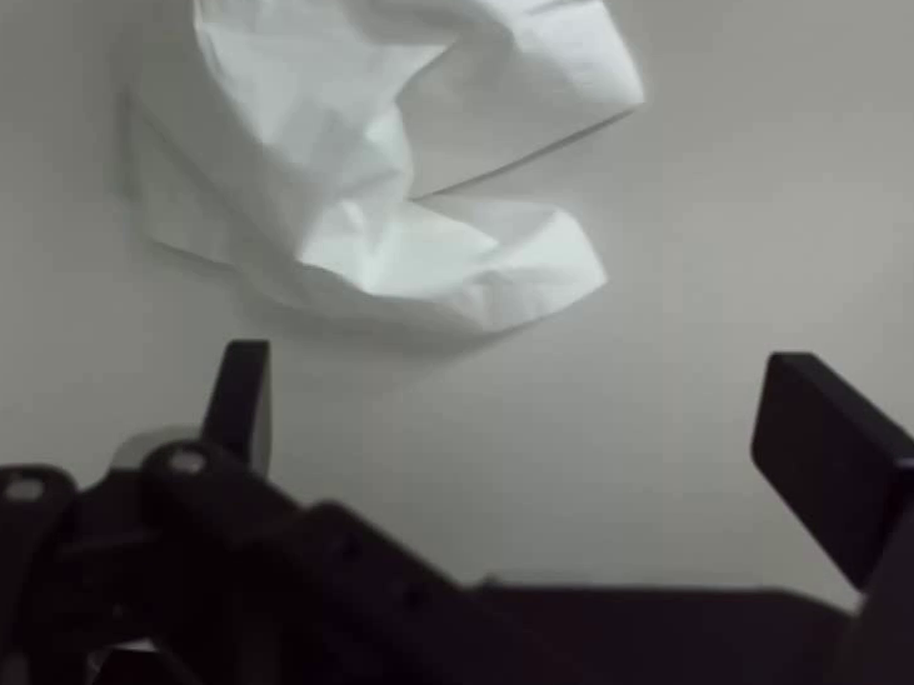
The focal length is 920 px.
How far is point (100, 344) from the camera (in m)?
0.40
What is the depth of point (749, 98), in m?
0.30
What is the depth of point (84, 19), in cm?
33.2
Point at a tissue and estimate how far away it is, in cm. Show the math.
Pixel: (368, 86)
Opposite edges: (149, 33), (643, 101)
Size in the image = sqrt((643 - 149)^2 + (101 - 33)^2) = 499 px
Real size: about 17.4 cm
Distance = focal length * real size / size in the image = 920 * 17.4 / 499 = 32.1 cm
